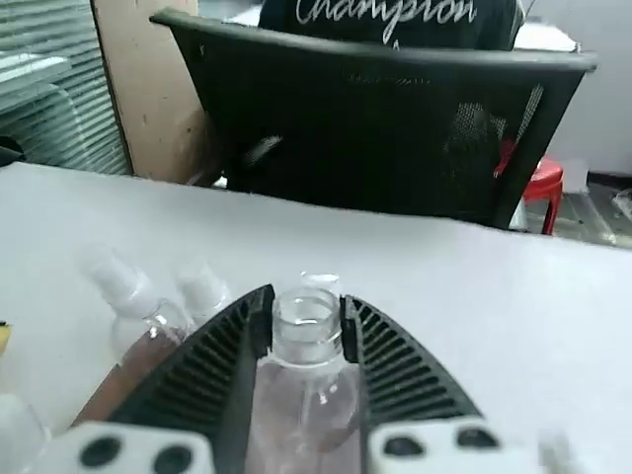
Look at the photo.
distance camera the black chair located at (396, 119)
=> About 586 mm.
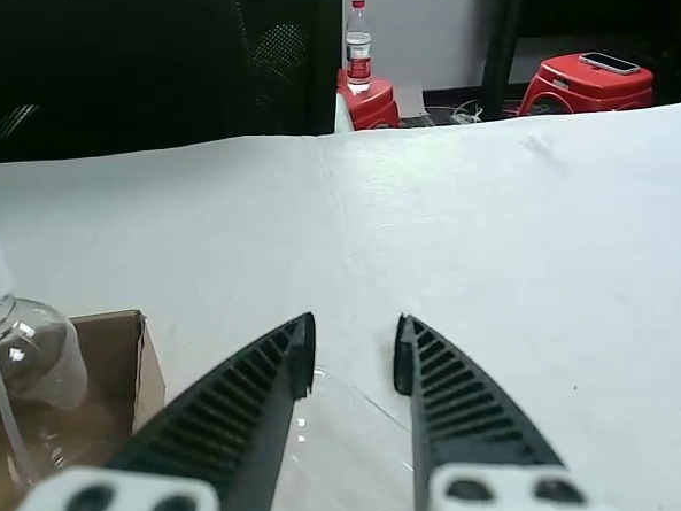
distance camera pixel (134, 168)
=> About 425 mm.
